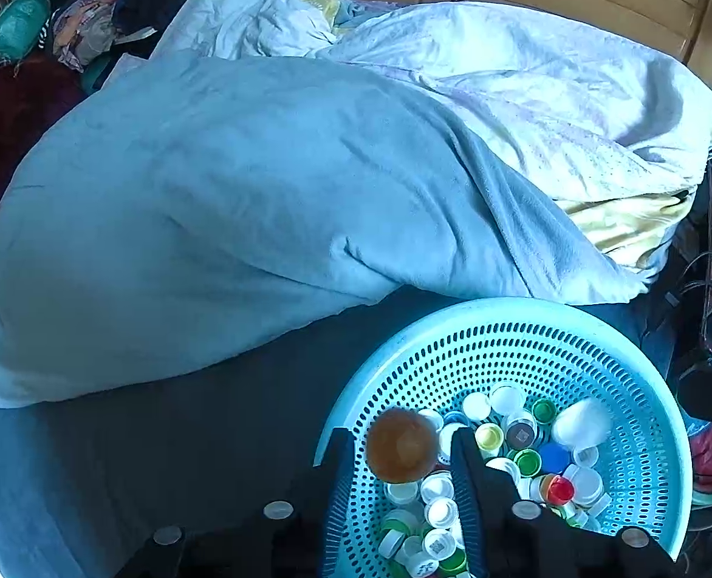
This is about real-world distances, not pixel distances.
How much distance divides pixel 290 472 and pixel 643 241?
0.552 m

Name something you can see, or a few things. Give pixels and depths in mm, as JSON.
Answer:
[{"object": "dark grey bedsheet", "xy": [154, 422], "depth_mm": 425}, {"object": "orange cap", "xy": [401, 446], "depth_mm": 106}, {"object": "light blue perforated basket", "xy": [628, 361], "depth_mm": 277}, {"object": "light blue duvet", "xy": [227, 209], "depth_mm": 455}]

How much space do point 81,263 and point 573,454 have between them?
771 mm

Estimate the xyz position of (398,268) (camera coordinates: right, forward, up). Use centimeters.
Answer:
(4.5, 39.8, 2.2)

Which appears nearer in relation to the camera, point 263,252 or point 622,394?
point 622,394

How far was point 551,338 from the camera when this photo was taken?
0.326 m

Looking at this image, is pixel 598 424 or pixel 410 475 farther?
pixel 598 424

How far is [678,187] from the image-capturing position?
373 mm

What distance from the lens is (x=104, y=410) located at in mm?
442

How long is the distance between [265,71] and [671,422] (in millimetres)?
818

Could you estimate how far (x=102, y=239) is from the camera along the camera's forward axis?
0.529m

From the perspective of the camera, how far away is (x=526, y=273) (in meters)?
0.393

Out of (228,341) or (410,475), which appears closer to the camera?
(410,475)

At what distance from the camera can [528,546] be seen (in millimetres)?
56

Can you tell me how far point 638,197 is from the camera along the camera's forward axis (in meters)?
0.432

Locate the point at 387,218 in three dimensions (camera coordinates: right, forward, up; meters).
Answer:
(0.034, 0.406, 0.078)

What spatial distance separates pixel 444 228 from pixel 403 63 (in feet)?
1.207

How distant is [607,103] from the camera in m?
0.444
